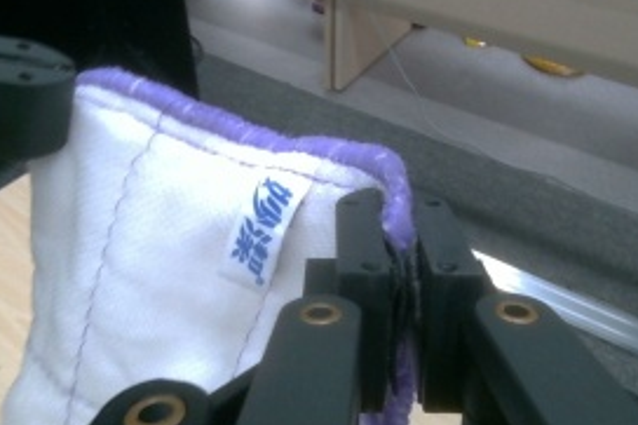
**I'm curious how long the small blue-printed label near x=273, y=203 is. (in m)**
0.025

**Kindly provide the distance between the small blue-printed label near x=273, y=203 and the cloth near x=184, y=198. (in m)**
0.038

**Compare the depth of the small blue-printed label near x=273, y=203 and the cloth near x=184, y=198; which is closer to the camera?**
small blue-printed label

